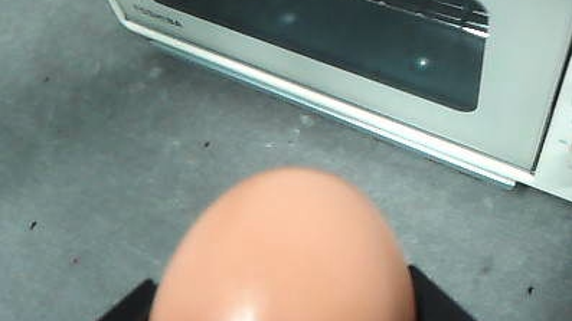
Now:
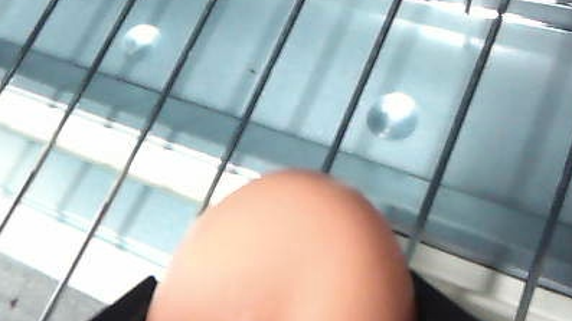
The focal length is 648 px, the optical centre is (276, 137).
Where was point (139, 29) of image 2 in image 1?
[287, 16]
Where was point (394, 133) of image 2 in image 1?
[420, 73]
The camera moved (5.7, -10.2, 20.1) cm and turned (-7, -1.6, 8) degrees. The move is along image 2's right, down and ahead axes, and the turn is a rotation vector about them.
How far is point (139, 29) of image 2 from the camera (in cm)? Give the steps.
Match in image 1: (287, 16)
Lens distortion: small
Corrected for the turn = (287, 16) rotated by (7, 1.6, -8) degrees = (283, -70)
Parallax in x = 283 - 139 = 144 px
Pixels from centre = 283 - 276 = 7 px
Depth = (focal length * move right - pixels from centre * move ahead) / parallax = (648 * 5.7 - 7 * 20.1) / 144 = (3693.6 - 140.7) / 144 = 3552.9 / 144 = 24.7 cm
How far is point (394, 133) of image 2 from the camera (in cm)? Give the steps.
Match in image 1: (420, 73)
Lens distortion: small
Corrected for the turn = (420, 73) rotated by (7, 1.6, -8) degrees = (426, -30)
Parallax in y = -30 - 133 = -163 px
Pixels from centre = -30 - 137 = -167 px
Depth = (focal length * move down - pixels from centre * move ahead) / parallax = (648 * (-10.2) - (-167) * 20.1) / (-163) = (-6609.6 - (-3356.7)) / (-163) = -3252.9 / (-163) = 20.0 cm
